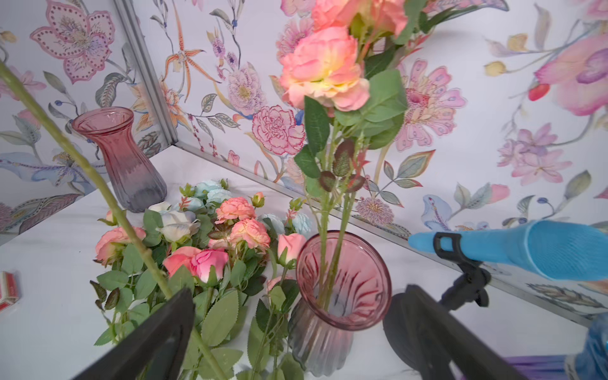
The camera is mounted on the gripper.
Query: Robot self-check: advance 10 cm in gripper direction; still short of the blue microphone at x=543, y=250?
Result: No
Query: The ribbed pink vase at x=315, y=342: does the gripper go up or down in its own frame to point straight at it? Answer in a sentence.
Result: For pointing at the ribbed pink vase at x=315, y=342, the required vertical shift in gripper coordinates is down.
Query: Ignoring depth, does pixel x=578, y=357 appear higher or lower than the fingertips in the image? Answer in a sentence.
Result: In the image, pixel x=578, y=357 appears lower than the fingertips.
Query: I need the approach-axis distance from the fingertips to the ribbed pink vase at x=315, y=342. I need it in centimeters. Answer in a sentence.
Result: Ignoring sideways offset, the ribbed pink vase at x=315, y=342 is ahead of the fingertips along the gripper's pointing direction by 9.2 cm.
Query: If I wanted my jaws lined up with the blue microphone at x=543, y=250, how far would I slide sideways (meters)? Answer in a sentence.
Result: Lining my fingers up with the blue microphone at x=543, y=250 takes a sideways move of 0.210 m to the right.
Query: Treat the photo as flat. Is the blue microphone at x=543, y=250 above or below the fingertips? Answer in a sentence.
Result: The blue microphone at x=543, y=250 appears above the fingertips in the photo.
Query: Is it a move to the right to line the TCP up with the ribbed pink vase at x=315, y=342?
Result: Yes
